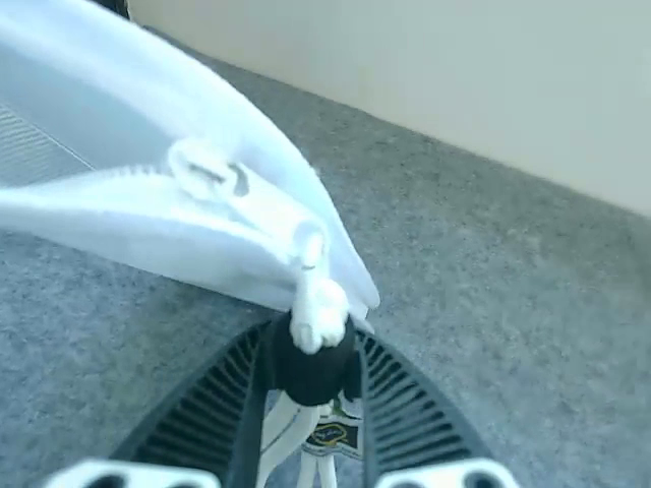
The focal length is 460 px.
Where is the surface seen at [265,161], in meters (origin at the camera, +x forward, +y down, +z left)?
(0.117, -0.021, 0.018)

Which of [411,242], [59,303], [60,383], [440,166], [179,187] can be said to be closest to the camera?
[179,187]

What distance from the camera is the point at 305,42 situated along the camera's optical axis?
18.90 inches

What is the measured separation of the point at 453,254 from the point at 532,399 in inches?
4.41

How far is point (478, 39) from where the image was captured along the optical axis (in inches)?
14.88

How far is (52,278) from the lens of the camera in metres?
0.28

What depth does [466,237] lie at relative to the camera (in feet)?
1.11

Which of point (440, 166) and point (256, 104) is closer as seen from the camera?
point (440, 166)

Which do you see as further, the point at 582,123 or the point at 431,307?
the point at 582,123

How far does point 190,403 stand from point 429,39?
0.39m

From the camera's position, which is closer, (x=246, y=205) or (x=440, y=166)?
(x=246, y=205)

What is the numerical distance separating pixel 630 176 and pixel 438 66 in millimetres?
182

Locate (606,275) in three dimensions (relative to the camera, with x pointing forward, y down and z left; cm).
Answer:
(31.7, 2.1, -18.5)

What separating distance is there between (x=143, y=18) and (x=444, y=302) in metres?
0.57

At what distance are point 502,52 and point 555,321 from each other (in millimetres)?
222

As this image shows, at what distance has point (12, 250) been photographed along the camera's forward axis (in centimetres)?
29.4

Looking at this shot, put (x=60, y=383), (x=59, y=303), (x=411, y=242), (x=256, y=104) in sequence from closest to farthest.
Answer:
(x=60, y=383) → (x=59, y=303) → (x=411, y=242) → (x=256, y=104)

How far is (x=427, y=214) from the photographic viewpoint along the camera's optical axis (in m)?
0.36

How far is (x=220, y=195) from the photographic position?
0.364 ft

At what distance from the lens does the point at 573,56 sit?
13.59 inches

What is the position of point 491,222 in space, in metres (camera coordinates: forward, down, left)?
(0.354, -0.017, -0.119)

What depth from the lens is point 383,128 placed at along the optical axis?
45.9 cm

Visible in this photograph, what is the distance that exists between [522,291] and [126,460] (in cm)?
27.3
